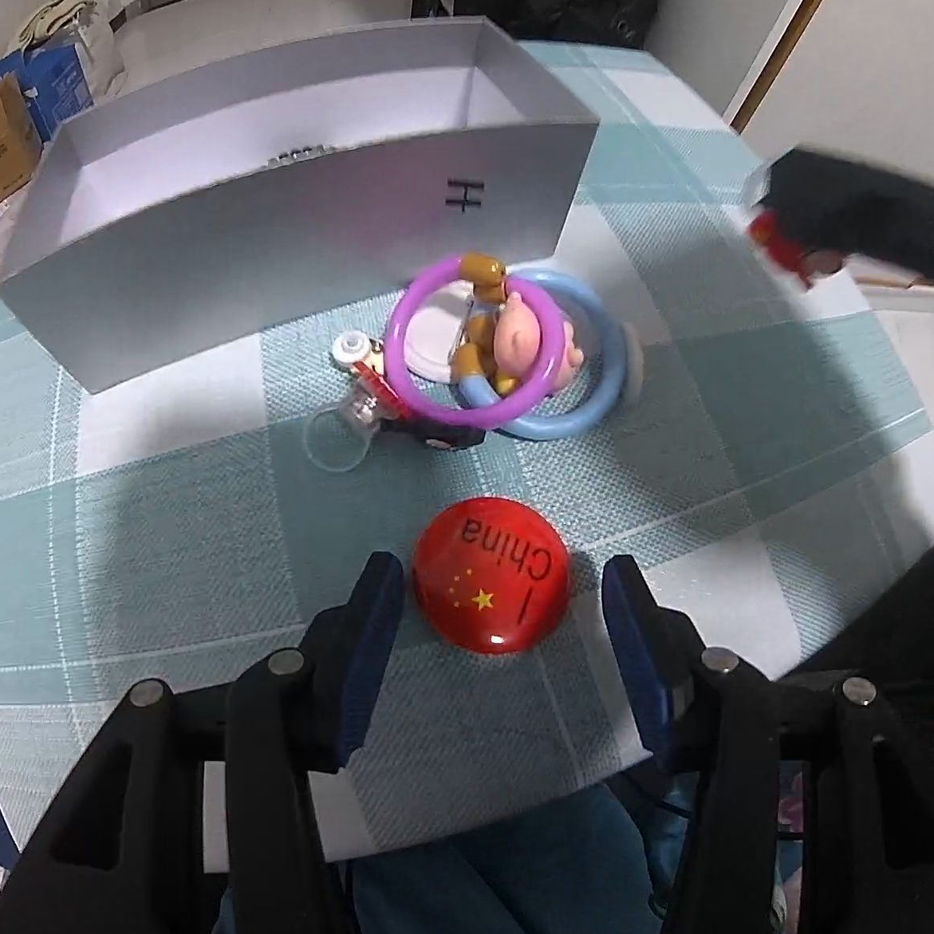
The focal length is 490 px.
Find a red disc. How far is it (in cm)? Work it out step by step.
Position in the image: (489, 564)
Opposite edges: (490, 497), (490, 653)
Size in the image = 653 - 497 = 156 px
Physical size ≈ 4.1 cm
Depth = focal length · physical size / size in the image = 490 · 4.1 / 156 = 12.9 cm
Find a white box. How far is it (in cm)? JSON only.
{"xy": [179, 222], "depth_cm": 9.5}
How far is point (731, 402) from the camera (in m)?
0.165
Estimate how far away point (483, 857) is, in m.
0.212
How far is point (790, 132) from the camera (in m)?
0.361
